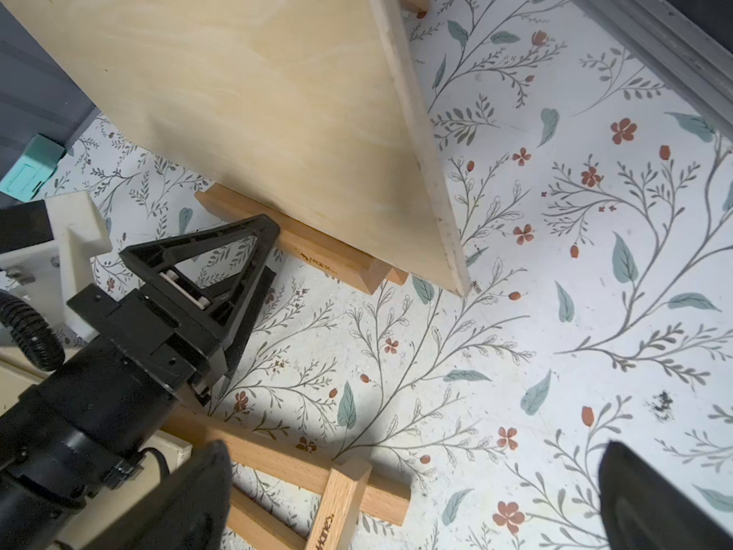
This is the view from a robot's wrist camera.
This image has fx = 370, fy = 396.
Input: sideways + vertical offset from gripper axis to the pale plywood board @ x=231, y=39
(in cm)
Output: 6.8 centimeters to the left, 9.2 centimeters up
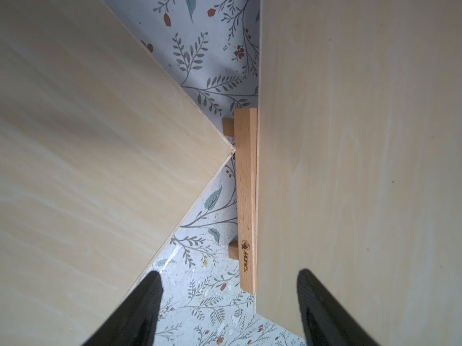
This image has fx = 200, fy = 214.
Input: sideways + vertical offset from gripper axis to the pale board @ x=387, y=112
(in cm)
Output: 10.6 centimeters to the right, 5.7 centimeters up
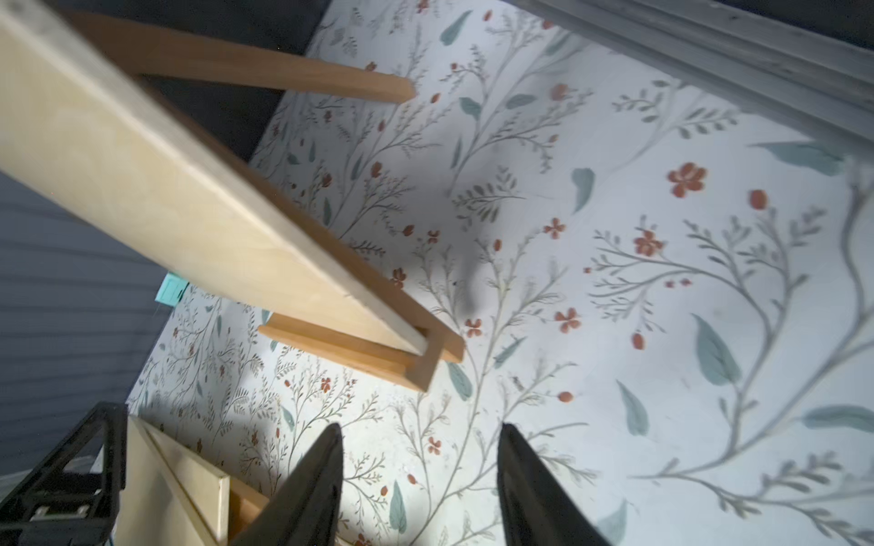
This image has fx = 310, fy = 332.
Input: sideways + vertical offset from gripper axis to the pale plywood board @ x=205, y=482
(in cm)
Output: 21.3 centimeters to the left, 21.7 centimeters down
